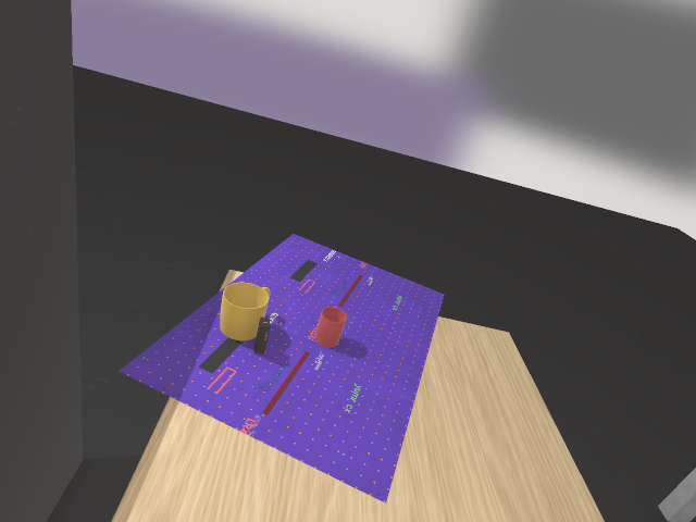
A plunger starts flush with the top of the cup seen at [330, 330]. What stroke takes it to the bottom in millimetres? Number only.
54
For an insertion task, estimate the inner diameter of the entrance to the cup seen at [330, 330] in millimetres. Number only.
42
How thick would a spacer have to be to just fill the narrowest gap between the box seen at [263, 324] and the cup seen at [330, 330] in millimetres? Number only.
91
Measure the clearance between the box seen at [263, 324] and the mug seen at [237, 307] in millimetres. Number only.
9
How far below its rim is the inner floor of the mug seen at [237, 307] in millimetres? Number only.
63
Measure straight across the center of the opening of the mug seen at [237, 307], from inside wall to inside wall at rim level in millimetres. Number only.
71
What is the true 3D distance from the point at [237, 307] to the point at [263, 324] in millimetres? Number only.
49
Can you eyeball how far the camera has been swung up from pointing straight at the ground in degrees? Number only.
62
